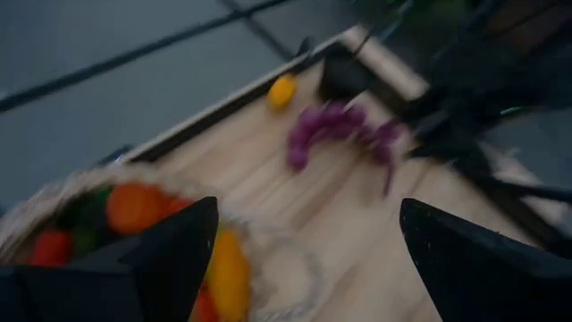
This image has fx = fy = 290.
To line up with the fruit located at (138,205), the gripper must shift left.
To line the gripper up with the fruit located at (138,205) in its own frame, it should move 0.206 metres to the left and 0.123 metres down.
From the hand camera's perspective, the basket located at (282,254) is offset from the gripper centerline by 0.267 metres down.
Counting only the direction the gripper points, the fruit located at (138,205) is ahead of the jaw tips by 0.236 metres.
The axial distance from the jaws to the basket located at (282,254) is 0.326 metres.
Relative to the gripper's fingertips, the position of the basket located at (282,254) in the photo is lower.
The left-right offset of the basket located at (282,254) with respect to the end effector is 0.020 metres to the left.
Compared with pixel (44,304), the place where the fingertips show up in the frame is higher.
